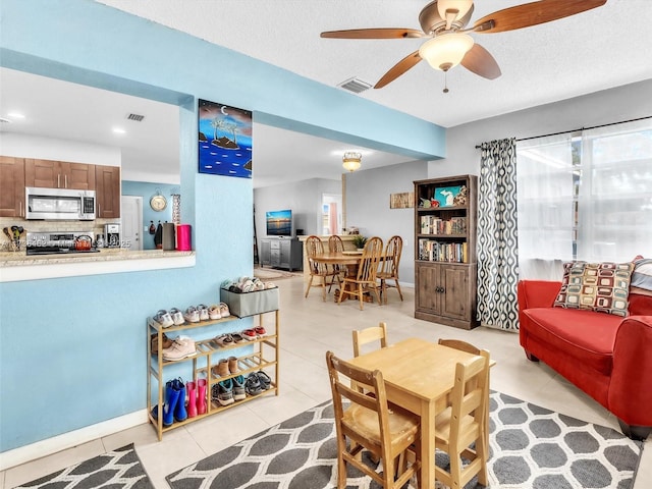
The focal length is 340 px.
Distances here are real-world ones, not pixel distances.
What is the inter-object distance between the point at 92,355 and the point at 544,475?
8.31 feet

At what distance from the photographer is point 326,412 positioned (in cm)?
227

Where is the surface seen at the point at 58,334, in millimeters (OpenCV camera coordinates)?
(-1496, 505, 1894)

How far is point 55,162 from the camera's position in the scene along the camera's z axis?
489cm

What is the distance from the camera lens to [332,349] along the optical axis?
3.45 metres

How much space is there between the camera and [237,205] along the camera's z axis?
2.57 meters

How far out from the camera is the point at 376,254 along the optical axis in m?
5.34

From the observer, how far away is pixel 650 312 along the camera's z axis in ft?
8.61

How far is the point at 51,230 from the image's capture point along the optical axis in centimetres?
509

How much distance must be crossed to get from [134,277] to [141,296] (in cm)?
13

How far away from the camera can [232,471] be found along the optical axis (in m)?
1.72

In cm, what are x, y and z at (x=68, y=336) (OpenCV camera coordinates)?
(-146, 52, 192)

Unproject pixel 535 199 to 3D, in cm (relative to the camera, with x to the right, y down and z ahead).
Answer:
(237, -51, 384)

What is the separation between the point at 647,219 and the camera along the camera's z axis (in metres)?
3.11

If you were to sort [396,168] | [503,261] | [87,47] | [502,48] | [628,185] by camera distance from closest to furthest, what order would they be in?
[87,47] < [502,48] < [628,185] < [503,261] < [396,168]

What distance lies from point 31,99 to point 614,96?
18.9ft

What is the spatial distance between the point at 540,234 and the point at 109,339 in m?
4.17

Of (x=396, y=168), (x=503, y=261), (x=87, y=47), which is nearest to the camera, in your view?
(x=87, y=47)

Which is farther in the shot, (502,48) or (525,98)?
(525,98)

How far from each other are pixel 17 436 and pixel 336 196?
8.32 meters

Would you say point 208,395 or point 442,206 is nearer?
point 208,395

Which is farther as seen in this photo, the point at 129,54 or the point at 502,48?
the point at 502,48

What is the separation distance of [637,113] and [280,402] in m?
4.05
